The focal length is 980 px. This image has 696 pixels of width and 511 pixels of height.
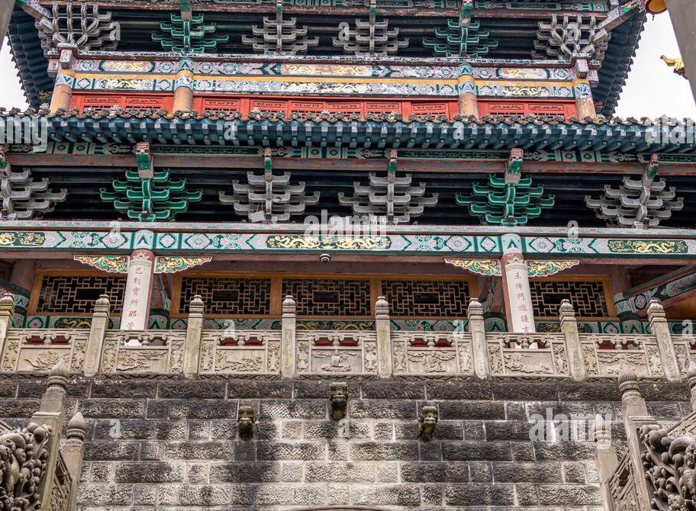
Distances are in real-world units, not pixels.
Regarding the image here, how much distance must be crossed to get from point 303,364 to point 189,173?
5968 millimetres

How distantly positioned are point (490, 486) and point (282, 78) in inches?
467

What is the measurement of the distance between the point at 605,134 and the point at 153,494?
1041 centimetres

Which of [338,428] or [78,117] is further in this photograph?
[78,117]

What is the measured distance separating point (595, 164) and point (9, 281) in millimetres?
10678

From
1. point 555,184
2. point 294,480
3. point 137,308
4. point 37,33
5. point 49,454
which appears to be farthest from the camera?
point 37,33

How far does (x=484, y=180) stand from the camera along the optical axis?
17.8 m

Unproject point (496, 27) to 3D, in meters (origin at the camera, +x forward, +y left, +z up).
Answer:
(21.49, -3.25, 5.01)

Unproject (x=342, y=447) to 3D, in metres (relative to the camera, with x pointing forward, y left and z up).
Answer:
(11.58, 0.07, -2.28)

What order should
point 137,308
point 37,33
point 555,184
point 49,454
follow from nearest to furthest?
point 49,454 < point 137,308 < point 555,184 < point 37,33

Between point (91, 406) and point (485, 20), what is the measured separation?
1314 cm

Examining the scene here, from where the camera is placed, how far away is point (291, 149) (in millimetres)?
17487

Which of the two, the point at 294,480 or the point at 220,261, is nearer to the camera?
the point at 294,480

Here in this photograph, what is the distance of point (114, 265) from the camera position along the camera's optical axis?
16253 millimetres

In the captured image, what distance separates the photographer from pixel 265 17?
2097 cm

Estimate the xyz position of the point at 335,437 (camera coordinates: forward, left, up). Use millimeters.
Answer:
(11703, 152, -2185)

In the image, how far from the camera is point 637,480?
27.3 feet

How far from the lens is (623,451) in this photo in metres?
11.3

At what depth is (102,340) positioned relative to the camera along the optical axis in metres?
13.0

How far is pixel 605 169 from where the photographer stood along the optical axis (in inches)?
695

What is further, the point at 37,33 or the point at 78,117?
the point at 37,33

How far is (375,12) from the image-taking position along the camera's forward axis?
21.0 m

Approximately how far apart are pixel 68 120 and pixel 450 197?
6923 millimetres
